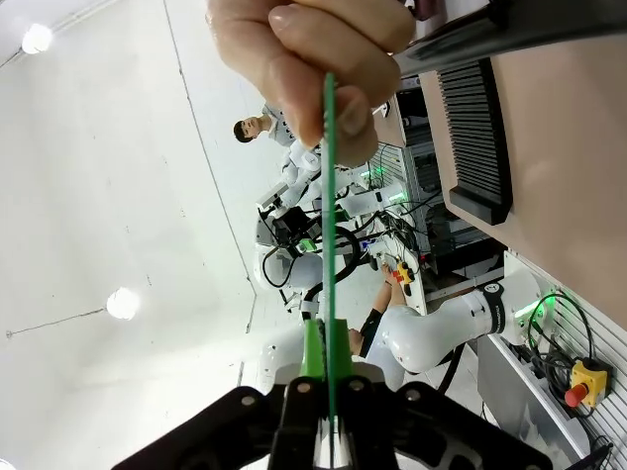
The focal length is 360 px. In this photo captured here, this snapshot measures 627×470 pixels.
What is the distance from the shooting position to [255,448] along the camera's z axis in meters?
0.094

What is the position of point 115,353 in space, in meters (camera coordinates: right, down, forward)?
(-3.044, 1.809, 4.680)

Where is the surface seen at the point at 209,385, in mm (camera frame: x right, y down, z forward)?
(-1239, 1783, 3860)

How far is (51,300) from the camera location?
4416 millimetres

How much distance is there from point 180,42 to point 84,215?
9.743ft

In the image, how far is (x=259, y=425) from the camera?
3.67 inches

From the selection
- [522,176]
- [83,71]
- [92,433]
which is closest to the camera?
[522,176]

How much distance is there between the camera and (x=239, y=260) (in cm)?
551.9

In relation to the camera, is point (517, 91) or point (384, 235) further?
point (384, 235)

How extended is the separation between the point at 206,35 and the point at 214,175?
2034 mm

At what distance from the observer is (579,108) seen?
1.053 ft

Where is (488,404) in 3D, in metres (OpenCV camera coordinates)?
(0.626, 0.602, 1.066)

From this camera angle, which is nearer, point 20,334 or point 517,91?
point 517,91

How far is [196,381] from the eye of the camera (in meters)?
3.948

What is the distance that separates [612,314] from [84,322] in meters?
6.470

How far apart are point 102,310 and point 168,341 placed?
1.556 meters

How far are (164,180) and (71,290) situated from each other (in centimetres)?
247.7

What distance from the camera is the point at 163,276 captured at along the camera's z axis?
17.676ft

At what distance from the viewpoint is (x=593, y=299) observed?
0.375 metres

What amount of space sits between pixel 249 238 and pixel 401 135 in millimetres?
4078

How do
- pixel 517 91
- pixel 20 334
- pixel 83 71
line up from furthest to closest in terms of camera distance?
pixel 83 71 > pixel 20 334 > pixel 517 91

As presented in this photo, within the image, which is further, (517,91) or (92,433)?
(92,433)

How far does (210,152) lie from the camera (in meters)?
4.848
